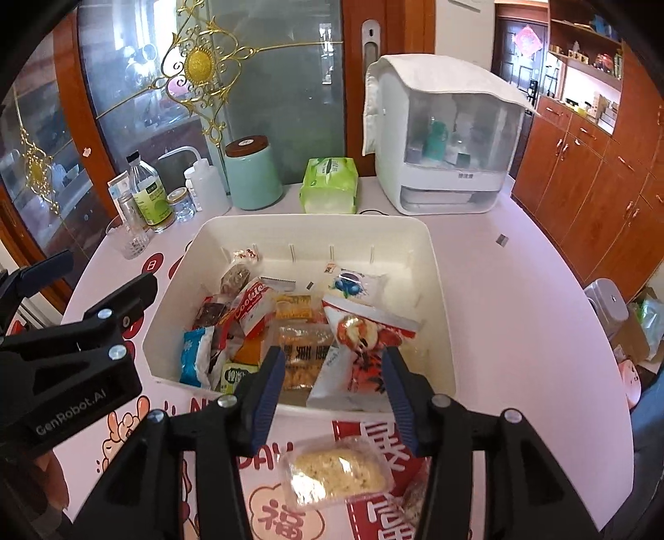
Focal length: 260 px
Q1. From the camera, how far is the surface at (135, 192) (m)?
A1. Roughly 0.390 m.

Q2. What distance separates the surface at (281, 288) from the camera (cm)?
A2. It's about 33.6 cm away.

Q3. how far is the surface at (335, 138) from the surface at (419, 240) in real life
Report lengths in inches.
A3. Looks like 14.0 in.

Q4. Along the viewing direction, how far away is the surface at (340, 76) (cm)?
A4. Looks like 39.1 cm.

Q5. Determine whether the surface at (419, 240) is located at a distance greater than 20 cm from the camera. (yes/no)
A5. yes

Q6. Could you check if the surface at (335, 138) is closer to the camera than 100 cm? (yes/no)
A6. yes

